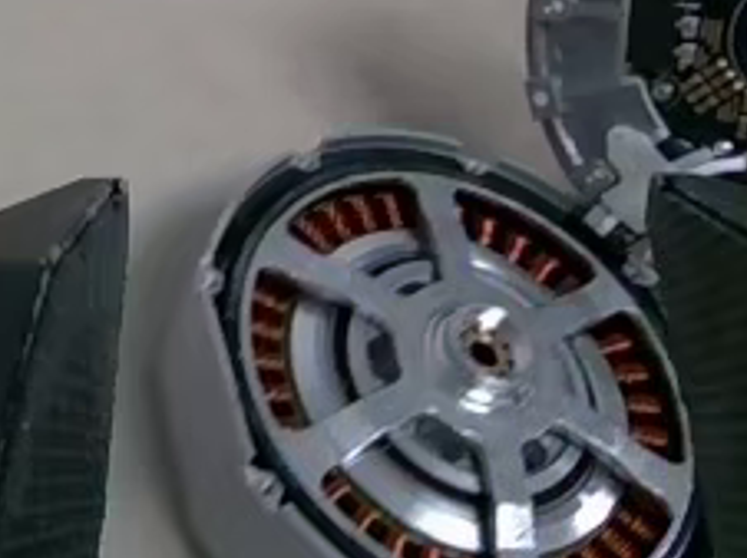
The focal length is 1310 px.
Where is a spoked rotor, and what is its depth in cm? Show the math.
Pixel: (461, 384)
Edge pixels: (270, 227), (658, 551)
Size in the image = √((658 - 270)² + (551 - 227)²) = 505 px
Actual size ≈ 7.0 cm
Depth = focal length × actual size / size in the image = 1310 × 7.0 / 505 = 18.2 cm
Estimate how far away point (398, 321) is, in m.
0.189
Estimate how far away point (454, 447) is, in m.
0.178
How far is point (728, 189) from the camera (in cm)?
9.9
